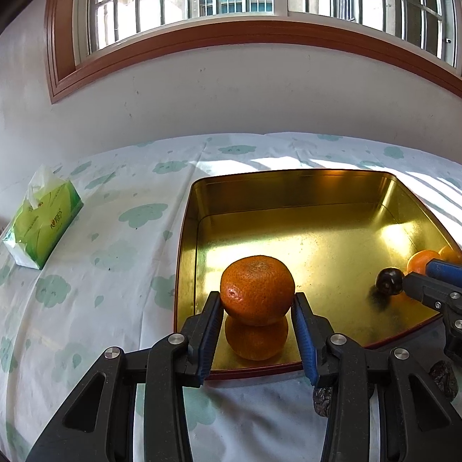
A grasp on the mandarin at (x=257, y=286) requires a jaw opening of about 0.038 metres.
From where the picture was taken, the mandarin at (x=257, y=286) is about 0.103 metres away.
